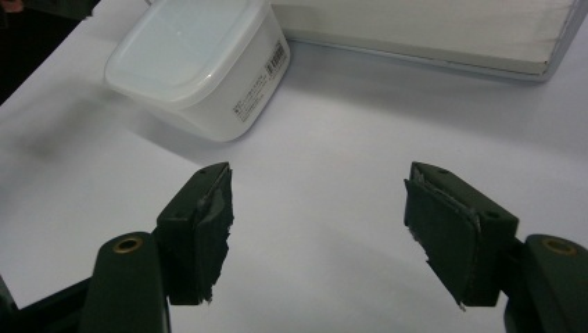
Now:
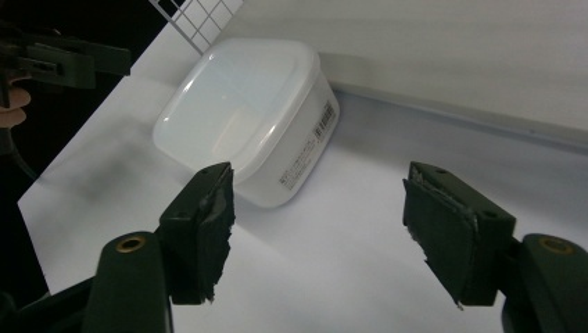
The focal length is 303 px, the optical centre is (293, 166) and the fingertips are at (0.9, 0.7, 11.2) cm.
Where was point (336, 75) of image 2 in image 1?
[287, 23]
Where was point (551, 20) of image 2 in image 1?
out of view
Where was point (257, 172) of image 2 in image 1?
[207, 98]
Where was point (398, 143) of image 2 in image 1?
[349, 83]
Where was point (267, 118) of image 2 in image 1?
[220, 48]
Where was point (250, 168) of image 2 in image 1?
[200, 93]
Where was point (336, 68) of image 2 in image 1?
[287, 18]
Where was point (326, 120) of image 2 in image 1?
[278, 59]
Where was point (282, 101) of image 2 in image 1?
[234, 32]
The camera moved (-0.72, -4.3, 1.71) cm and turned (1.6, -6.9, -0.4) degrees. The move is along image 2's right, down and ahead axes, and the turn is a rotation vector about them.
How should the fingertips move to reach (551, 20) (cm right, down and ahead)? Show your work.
Same point in image 1: out of view, so can't triangulate
Depth by eye ≈ 18.1 cm
Right of the camera ≈ 15.6 cm
Down from the camera ≈ -8.8 cm
Offset = (right, down, depth) - fingertips = (15.6, -8.8, 18.1) - (0.9, 0.7, 11.2) = (14.7, -9.5, 6.9) cm
Between the fingers? no
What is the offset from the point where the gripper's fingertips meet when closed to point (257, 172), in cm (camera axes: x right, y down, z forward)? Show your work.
Same point in image 1: (207, 98)
Lens distortion: small
Without the rotation = (207, 98) rotated by (-1.6, 6.9, 0.4) degrees = (246, 108)
Parallax in y = 108 - 172 = -64 px
Pixels from centre = 108 - 166 = -58 px
Depth = (focal length * move down - pixels from centre * move ahead) / parallax = (303 * (-4.3) - (-58) * 1.71) / (-64) = (-1302.9 - (-99.18)) / (-64) = -1203.72 / (-64) = 18.8 cm
Right of the camera = (x - centre x) * depth / focal length = (257 - 293) * 18.8 / 303 = -2.2 cm
Down from the camera = (y - centre y) * depth / focal length = (172 - 166) * 18.8 / 303 = 0.4 cm
Offset = (right, down, depth) - fingertips = (-2.2, 0.4, 18.8) - (0.9, 0.7, 11.2) = (-3.1, -0.3, 7.6) cm
Between the fingers? no
